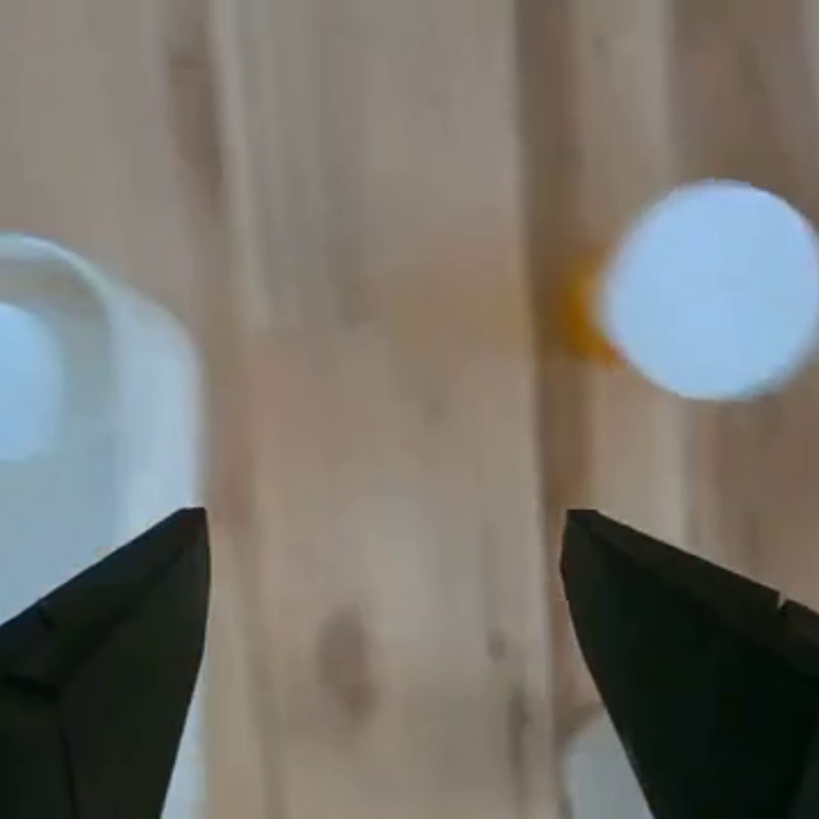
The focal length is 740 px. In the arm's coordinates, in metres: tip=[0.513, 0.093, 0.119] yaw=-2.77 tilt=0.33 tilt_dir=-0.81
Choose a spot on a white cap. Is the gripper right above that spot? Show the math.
White cap: at (715, 296)
Where the gripper would land: (408, 449)
Offset right in the image ≈ 0.066 m
Offset up in the image ≈ 0.041 m
Image right, in the arm's axes = (cos(yaw), sin(yaw)) = (cos(-2.77), sin(-2.77)) = (-0.932, -0.363)
Image up, in the arm's axes = (-sin(yaw), cos(yaw)) = (0.363, -0.932)
Move = offset right * image right + offset up * image up = 0.066 * (-0.932, -0.363) + 0.041 * (0.363, -0.932) = (-0.047, -0.062) m
New position = tip + move = (0.513, 0.093) + (-0.047, -0.062) = (0.466, 0.031) m
Distance to move = sqrt((-0.047)^2 + (-0.062)^2) = 0.078 m
Lined up (within 0.02 m)? 0.078 >= 0.02, so no
